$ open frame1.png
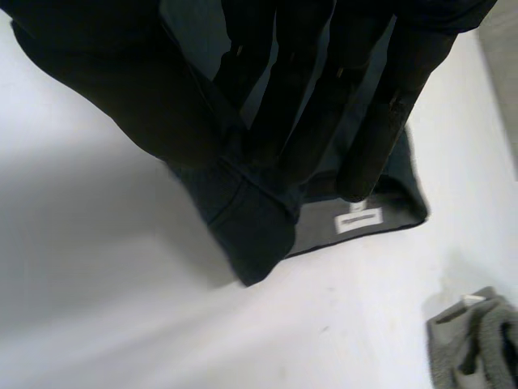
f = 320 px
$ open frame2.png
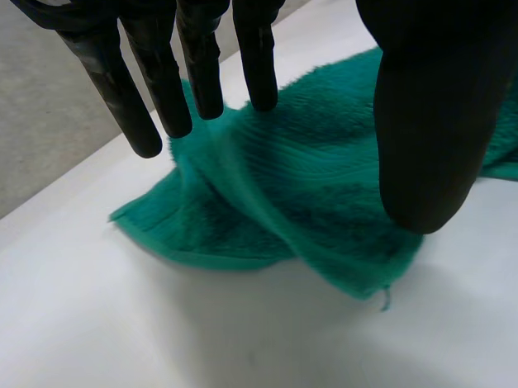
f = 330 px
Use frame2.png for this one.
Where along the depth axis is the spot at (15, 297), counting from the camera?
roughly 248 millimeters
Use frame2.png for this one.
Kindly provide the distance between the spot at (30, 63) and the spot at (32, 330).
roughly 439 millimeters
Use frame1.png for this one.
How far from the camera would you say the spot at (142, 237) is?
roughly 210 millimeters
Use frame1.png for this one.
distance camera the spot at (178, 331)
roughly 209 millimeters
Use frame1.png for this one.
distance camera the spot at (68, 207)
roughly 191 millimeters
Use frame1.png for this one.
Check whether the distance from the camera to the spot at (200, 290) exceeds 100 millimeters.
yes
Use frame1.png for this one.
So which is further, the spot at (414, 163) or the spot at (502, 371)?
the spot at (414, 163)
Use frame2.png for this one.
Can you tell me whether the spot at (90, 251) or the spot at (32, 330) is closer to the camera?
the spot at (32, 330)
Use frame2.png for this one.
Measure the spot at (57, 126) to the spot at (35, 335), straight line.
roughly 414 millimeters
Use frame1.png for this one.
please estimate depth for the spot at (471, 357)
roughly 343 millimeters
